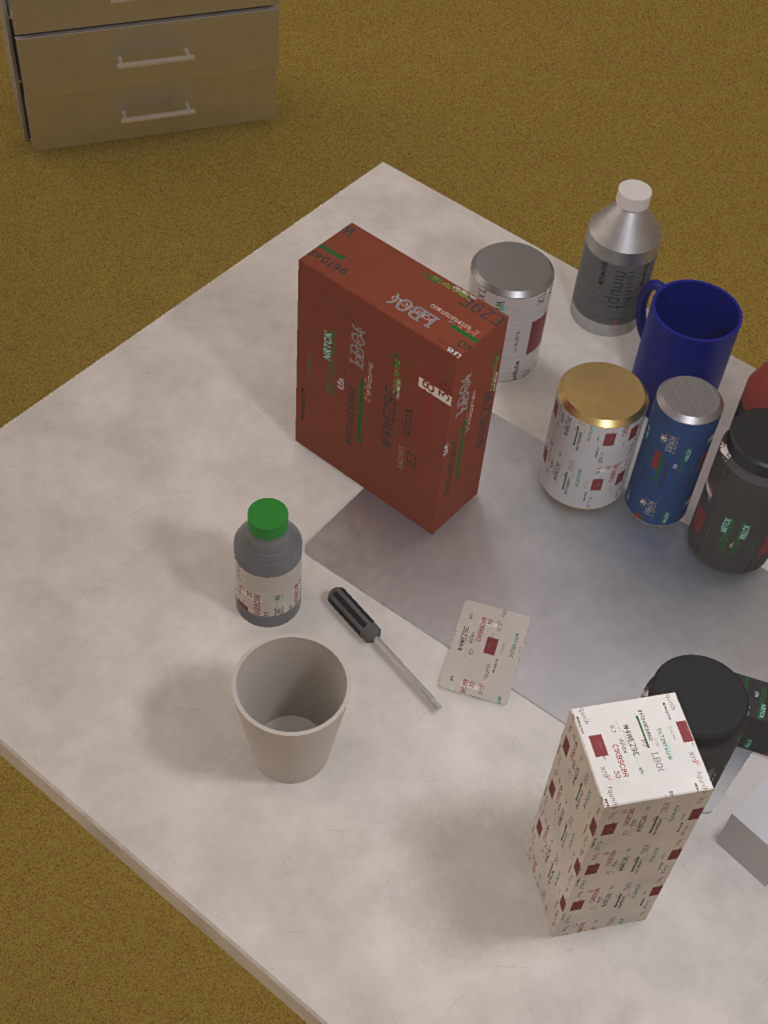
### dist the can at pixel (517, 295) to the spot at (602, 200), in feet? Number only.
6.1

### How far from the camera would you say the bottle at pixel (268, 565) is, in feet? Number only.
3.3

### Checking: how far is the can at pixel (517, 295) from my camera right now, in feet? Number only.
3.9

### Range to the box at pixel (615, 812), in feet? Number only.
2.6

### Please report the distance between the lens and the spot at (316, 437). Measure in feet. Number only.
3.8

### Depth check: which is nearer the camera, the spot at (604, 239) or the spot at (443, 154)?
spot at (604, 239)

